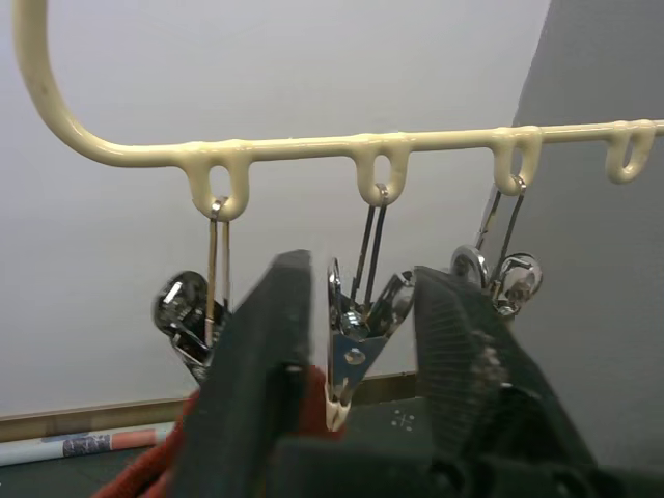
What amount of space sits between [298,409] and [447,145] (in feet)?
0.391

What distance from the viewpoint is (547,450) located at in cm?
6.0

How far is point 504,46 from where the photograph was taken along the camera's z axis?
27.33 inches

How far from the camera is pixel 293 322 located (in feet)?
0.245

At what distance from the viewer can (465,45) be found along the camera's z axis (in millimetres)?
675

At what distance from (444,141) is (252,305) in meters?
0.107

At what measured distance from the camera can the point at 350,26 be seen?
61.2cm

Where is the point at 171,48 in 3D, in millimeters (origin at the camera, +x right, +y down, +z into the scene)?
(-224, -280, 562)

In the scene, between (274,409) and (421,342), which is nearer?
(274,409)

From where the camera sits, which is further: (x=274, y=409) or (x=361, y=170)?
(x=361, y=170)

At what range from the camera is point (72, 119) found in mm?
107

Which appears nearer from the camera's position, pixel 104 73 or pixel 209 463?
pixel 209 463

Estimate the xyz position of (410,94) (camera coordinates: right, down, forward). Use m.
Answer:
(0.132, -0.260, 0.685)

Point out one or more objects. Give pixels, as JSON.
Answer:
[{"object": "metal clip", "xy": [348, 354]}]

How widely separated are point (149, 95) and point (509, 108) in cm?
61.3

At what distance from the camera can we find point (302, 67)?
619 millimetres

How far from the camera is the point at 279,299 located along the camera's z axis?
0.080 m

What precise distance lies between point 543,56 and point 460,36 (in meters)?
0.158
